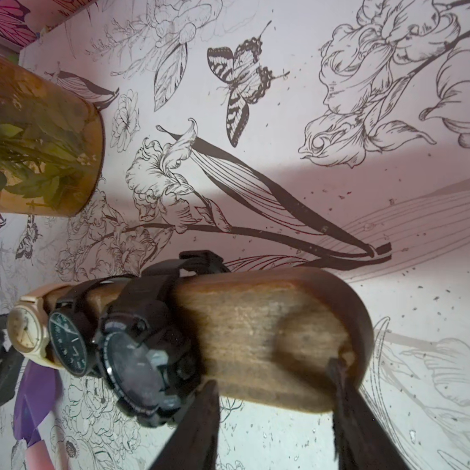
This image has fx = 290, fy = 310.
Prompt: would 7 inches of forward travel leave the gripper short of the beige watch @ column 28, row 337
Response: No.

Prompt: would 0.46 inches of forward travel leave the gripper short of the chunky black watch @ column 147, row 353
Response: Yes.

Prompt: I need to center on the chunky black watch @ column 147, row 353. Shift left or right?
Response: Left.

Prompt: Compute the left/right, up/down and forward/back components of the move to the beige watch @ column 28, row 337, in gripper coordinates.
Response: Left 164 millimeters; down 53 millimeters; forward 76 millimeters.

